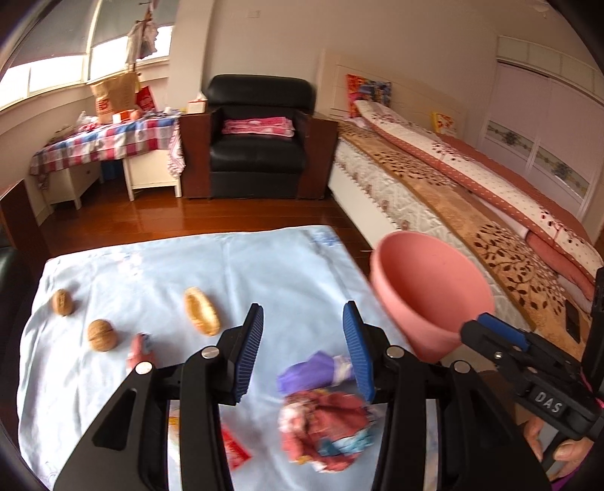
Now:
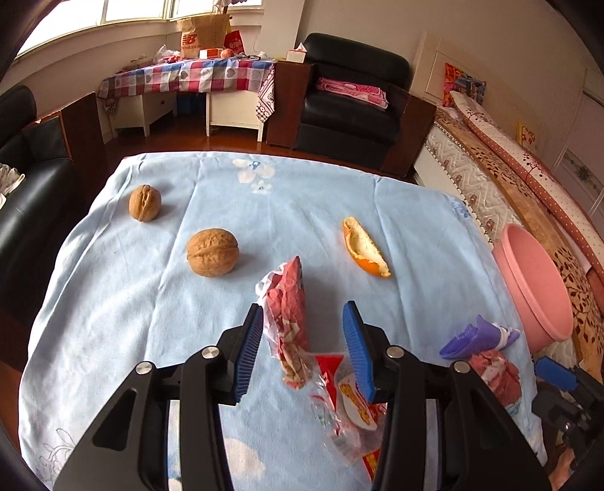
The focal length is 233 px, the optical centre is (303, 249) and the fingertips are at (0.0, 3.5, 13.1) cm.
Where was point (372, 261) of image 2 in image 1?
[204, 323]
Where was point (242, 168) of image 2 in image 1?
[120, 261]
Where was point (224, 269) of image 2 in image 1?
[109, 345]
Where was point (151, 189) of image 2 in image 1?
[64, 292]
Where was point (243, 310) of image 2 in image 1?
[125, 371]
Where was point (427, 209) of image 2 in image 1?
[281, 253]
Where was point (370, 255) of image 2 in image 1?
[206, 317]
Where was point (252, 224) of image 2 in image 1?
[128, 307]
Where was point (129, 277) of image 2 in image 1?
[63, 357]
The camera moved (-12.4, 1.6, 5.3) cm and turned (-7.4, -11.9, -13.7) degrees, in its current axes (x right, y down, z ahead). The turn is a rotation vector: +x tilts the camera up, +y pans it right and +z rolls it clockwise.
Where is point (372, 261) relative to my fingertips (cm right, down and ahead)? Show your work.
In image 1: (204, 323)
Lens distortion: too large to triangulate
Depth ~ 19.0 cm
Right of the camera ~ 5.9 cm
Down from the camera ~ 1.0 cm
Offset = (right, down, depth) - fingertips = (5.9, 1.0, 19.0) - (0.0, 3.5, 13.1) = (5.9, -2.5, 5.9) cm
Between the fingers? no
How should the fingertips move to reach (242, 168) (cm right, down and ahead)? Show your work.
In image 1: (120, 261)
Lens distortion: too large to triangulate
Depth ~ 23.8 cm
Right of the camera ~ -6.6 cm
Down from the camera ~ -8.9 cm
Offset = (right, down, depth) - fingertips = (-6.6, -8.9, 23.8) - (0.0, 3.5, 13.1) = (-6.6, -12.4, 10.7) cm
Between the fingers? no
